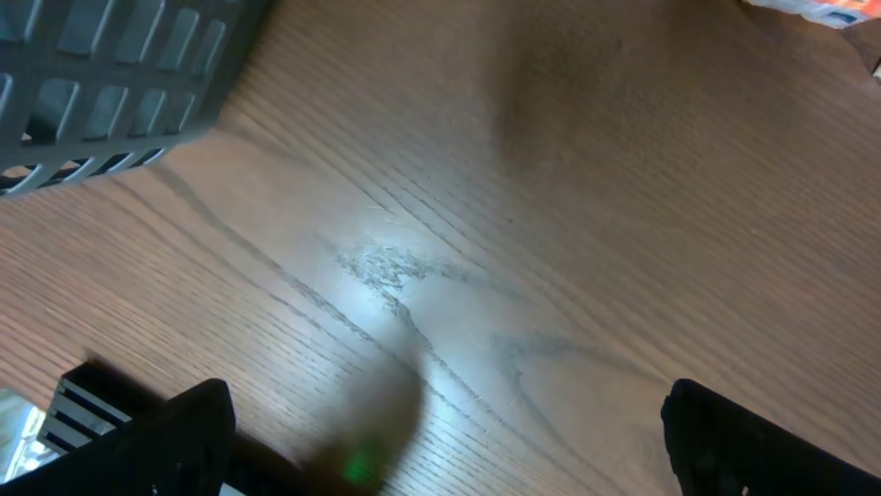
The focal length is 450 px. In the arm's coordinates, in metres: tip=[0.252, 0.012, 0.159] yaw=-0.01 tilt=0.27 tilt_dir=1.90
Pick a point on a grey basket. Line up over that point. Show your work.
Grey basket: pixel (120, 68)
Spot straight below the gripper: (468, 250)
Offset right in the picture: about -0.123 m
Offset up in the picture: about 0.083 m
Picture right, in the arm's axes = (cos(yaw), sin(yaw)) = (cos(-0.01), sin(-0.01)) = (1.000, -0.010)
Picture up, in the arm's axes = (-sin(yaw), cos(yaw)) = (0.010, 1.000)
Move = offset right * picture right + offset up * picture up = -0.123 * (1.000, -0.010) + 0.083 * (0.010, 1.000) = (-0.122, 0.084) m
Goal = tip + move = (0.252, 0.012) + (-0.122, 0.084) = (0.130, 0.096) m
Length of the move = sqrt((-0.122)^2 + 0.084^2) = 0.148 m
Lined up already (within 0.02 m)? 0.148 >= 0.02, so no
